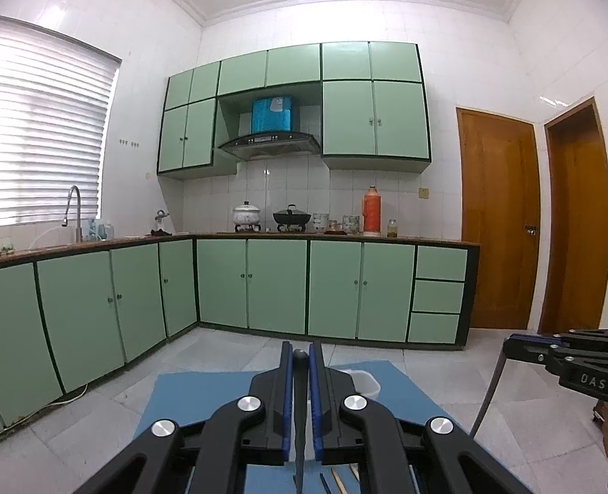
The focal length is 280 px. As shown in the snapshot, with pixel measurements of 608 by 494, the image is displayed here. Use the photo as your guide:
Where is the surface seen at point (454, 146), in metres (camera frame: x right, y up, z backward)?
(1.317, 0.922, -2.091)

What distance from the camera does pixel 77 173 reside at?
4.738 ft

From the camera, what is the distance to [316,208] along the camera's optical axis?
2.413 m

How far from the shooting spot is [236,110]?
242.5cm

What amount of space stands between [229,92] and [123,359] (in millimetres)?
2154

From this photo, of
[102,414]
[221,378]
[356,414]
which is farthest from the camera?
[102,414]

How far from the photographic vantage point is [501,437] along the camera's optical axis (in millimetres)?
778

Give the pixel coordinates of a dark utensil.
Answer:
(299, 459)

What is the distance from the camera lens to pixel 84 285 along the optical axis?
3.577 ft

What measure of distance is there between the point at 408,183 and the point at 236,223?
4.850 feet

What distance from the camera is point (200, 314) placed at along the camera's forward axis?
216.8 cm

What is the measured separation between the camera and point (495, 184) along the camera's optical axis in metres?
2.028

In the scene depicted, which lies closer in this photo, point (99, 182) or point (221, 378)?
point (221, 378)

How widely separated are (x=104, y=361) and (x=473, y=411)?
1.988 metres

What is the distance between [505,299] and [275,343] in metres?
2.118

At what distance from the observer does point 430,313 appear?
1736 millimetres

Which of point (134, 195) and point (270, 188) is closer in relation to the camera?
point (134, 195)

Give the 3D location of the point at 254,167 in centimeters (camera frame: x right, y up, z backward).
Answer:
(-45.9, 75.3, -252.3)
